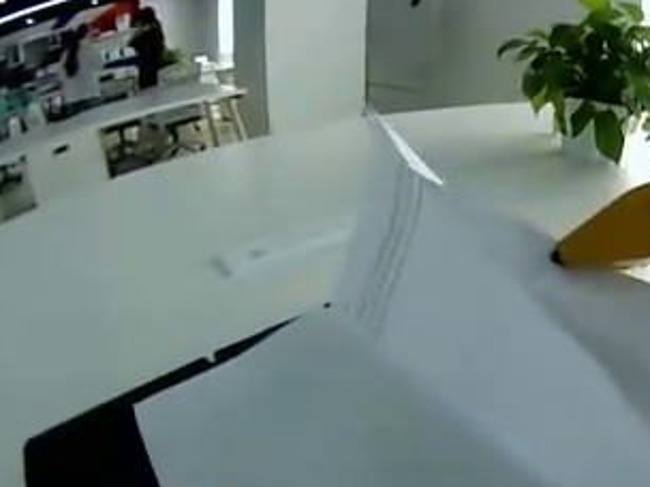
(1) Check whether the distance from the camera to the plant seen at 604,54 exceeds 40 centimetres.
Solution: yes
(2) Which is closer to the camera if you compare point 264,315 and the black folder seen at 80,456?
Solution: I'd say the black folder seen at 80,456.
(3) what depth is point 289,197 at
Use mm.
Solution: Around 661 millimetres.
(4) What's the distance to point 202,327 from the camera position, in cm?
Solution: Depth: 39.2 centimetres.
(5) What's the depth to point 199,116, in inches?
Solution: Looks like 151.2 inches.
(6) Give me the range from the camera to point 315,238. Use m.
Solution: The depth is 0.529 metres.
